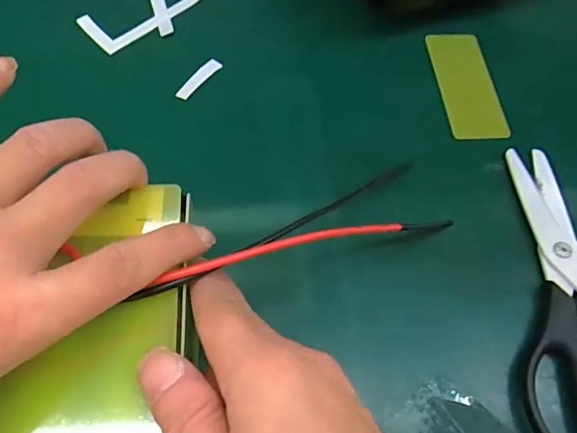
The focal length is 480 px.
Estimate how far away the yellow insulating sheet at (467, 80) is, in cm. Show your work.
Opposite edges: (448, 34), (483, 139)
Actual size ≈ 7.9 cm
Apparent size = √((483 − 448)² + (139 − 34)²) = 111 px
Depth = focal length × actual size / apparent size = 480 × 7.9 / 111 = 34.2 cm
